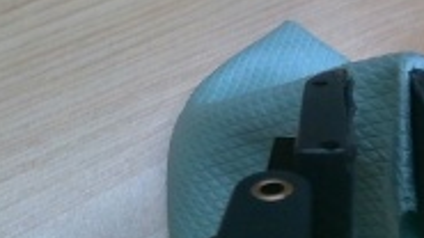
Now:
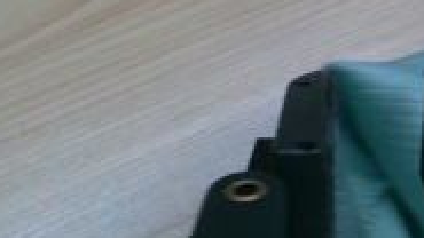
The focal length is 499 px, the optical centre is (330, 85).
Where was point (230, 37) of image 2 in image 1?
[14, 84]
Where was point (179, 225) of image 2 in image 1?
out of view
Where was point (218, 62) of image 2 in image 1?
out of view
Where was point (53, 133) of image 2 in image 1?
out of view
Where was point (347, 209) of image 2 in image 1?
out of view
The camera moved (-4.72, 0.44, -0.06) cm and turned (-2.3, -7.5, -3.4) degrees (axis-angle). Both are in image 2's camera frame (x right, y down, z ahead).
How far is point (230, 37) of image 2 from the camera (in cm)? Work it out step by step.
In image 1: (14, 84)
Lens distortion: small
Without the rotation = (14, 84) rotated by (2.3, 7.5, 3.4) degrees = (100, 49)
Disparity in x = 100 - 230 = -130 px
Pixels from centre = 100 - 330 = -230 px
Depth = (focal length × move right - pixels from centre × move ahead) / disparity = (499 × (-4.72) - (-230) × (-0.06)) / (-130) = (-2355.28 - 13.8) / (-130) = -2369.08 / (-130) = 18.2 cm
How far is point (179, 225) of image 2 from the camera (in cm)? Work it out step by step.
In image 1: out of view, so can't triangulate
Estimated depth ≈ 14.3 cm
